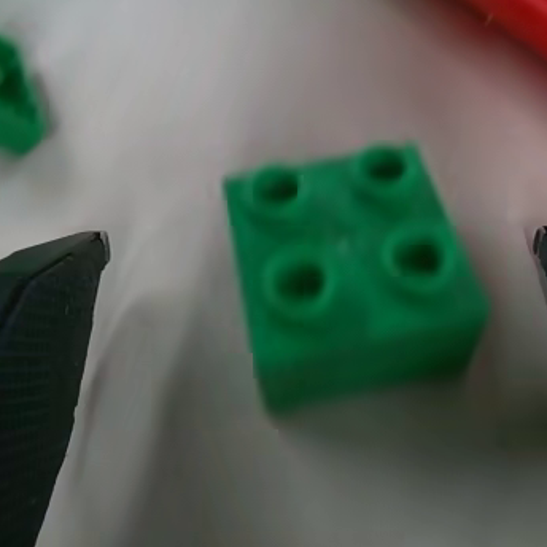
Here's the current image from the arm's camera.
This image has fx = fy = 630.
Width across the square block at (353, 274), please. In millimetres, please. I'd say 30 millimeters.
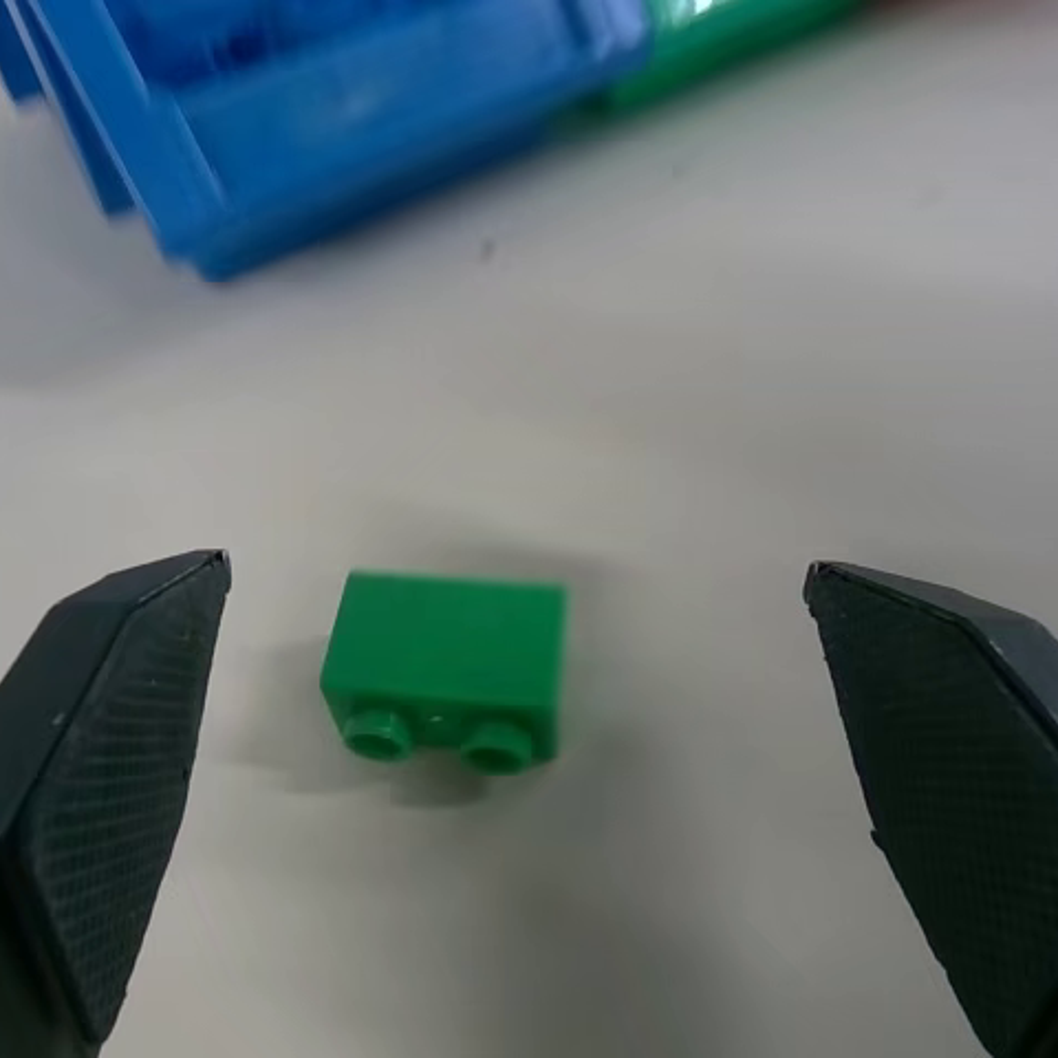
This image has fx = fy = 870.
Width across the two-stud brick at (446, 664), please. In millimetres, please. I'd say 30 millimeters.
